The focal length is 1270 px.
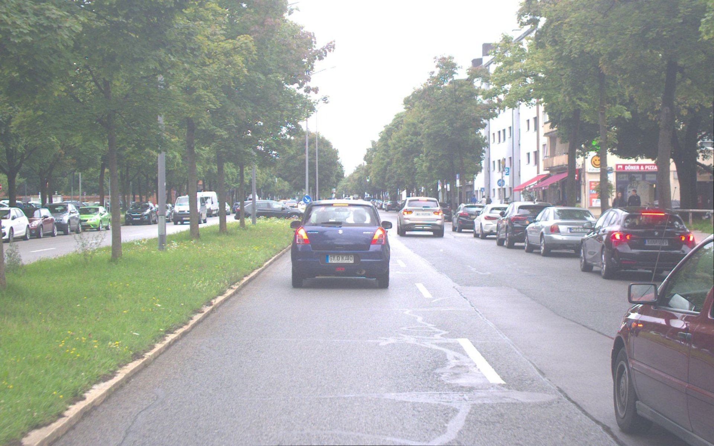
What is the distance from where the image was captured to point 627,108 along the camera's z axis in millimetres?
47519

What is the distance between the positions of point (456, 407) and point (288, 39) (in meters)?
25.3

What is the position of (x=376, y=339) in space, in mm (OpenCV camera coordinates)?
(233, 1300, 13717)

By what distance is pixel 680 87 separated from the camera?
3359cm

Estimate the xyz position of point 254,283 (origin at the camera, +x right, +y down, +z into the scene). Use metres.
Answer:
(-1.67, 1.08, 21.27)

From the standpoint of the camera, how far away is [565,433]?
8361 millimetres

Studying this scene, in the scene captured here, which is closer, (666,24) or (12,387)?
(12,387)

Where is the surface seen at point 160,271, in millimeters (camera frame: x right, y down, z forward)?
(-3243, 876, 21270)

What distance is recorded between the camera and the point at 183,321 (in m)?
13.8

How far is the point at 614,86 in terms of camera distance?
41140 mm

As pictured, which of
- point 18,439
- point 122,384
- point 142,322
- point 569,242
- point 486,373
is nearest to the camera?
point 18,439

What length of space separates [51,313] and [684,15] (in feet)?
52.2

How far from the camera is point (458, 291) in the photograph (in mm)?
20808

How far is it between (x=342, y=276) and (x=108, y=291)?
214 inches

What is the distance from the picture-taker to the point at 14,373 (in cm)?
950

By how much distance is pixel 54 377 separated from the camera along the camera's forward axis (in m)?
8.98

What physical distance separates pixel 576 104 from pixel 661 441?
42218mm

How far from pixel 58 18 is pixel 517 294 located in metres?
9.33

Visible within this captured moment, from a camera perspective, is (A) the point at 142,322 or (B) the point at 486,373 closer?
(B) the point at 486,373

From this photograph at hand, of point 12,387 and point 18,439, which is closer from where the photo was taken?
point 18,439

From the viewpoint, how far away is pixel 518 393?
996cm

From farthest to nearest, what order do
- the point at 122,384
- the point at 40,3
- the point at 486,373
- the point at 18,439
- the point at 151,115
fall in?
the point at 151,115, the point at 40,3, the point at 486,373, the point at 122,384, the point at 18,439

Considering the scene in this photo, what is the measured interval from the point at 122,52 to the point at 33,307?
4098mm
